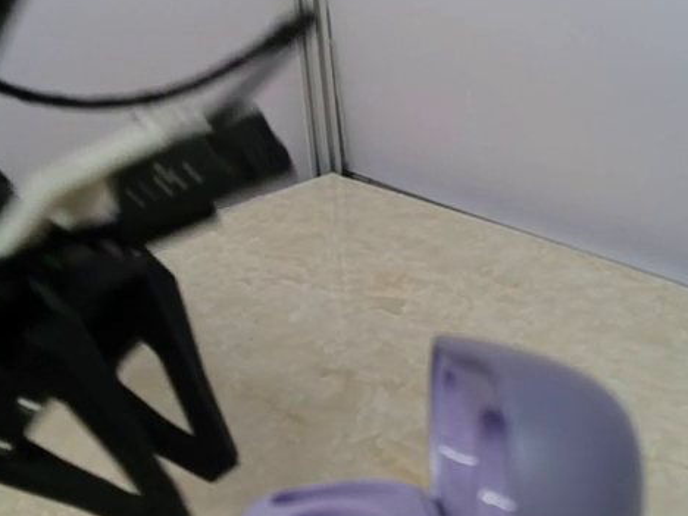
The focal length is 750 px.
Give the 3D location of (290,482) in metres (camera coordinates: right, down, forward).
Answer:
(-0.032, 0.133, 0.432)

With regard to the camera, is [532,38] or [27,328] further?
[532,38]

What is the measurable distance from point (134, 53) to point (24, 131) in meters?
0.15

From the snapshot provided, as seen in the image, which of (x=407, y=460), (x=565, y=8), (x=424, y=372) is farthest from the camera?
(x=565, y=8)

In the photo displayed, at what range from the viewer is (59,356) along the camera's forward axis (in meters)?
0.21

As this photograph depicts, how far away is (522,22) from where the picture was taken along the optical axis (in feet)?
2.32

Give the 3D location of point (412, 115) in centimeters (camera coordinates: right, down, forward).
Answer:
(8.1, -16.8, 87.8)

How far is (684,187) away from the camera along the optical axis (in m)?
0.62

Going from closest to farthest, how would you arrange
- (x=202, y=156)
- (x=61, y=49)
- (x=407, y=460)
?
(x=202, y=156)
(x=407, y=460)
(x=61, y=49)

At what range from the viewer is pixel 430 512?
0.293ft

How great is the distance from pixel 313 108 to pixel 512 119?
31.7cm

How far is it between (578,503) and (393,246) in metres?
0.68

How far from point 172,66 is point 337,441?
554 mm

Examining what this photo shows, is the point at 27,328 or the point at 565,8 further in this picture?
the point at 565,8

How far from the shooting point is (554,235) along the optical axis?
0.76 metres

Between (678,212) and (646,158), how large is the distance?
5.6cm

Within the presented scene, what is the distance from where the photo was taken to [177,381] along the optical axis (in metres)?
0.28

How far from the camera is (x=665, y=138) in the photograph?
623mm

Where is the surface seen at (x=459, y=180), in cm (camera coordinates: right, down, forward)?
(13.1, -8.9, 84.9)

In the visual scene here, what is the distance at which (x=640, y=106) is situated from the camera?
0.63 m

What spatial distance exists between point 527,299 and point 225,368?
25.3cm

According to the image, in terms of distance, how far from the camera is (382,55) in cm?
88.5
